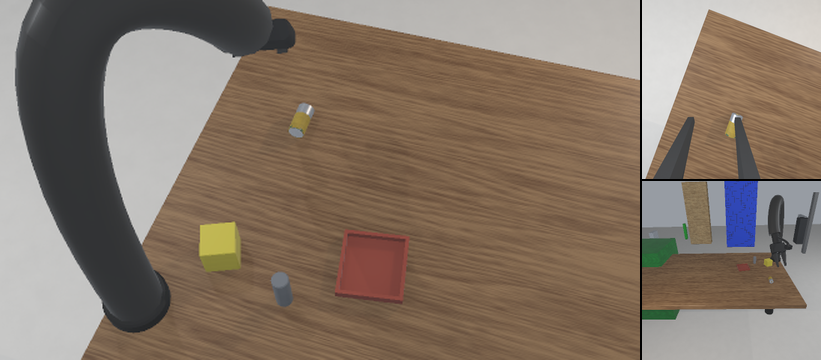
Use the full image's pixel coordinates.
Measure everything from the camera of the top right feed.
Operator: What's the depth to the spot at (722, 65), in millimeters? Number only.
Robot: 257
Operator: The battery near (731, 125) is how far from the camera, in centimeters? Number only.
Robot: 23.4
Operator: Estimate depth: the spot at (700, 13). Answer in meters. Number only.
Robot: 0.852
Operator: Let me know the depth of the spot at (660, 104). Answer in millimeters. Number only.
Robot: 806
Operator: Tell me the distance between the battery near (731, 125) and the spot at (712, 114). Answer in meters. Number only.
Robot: 0.052
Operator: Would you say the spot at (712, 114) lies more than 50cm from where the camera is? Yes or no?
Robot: No
